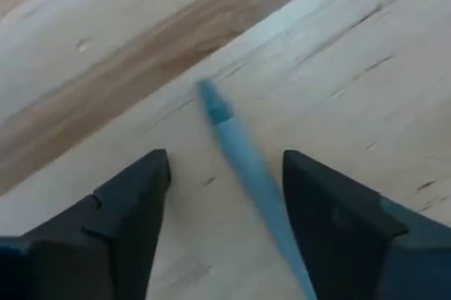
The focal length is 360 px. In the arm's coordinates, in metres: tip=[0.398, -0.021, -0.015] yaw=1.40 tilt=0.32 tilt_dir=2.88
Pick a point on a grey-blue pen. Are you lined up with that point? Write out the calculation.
Grey-blue pen: pixel (240, 160)
Going straight down, the gripper lands at: (229, 168)
Offset right in the picture ~ 0.002 m
Offset up in the picture ~ 0.003 m
Picture right, in the arm's axes = (cos(yaw), sin(yaw)) = (cos(1.40), sin(1.40)) = (0.170, 0.985)
Picture up, in the arm's axes = (-sin(yaw), cos(yaw)) = (-0.985, 0.170)
Move = offset right * picture right + offset up * picture up = 0.002 * (0.170, 0.985) + 0.003 * (-0.985, 0.170) = (-0.003, 0.002) m
Goal = tip + move = (0.398, -0.021) + (-0.003, 0.002) = (0.395, -0.019) m
Distance to move = sqrt((-0.003)**2 + 0.002**2) = 0.004 m
Lined up (within 0.02 m)? 0.004 < 0.02, so yes
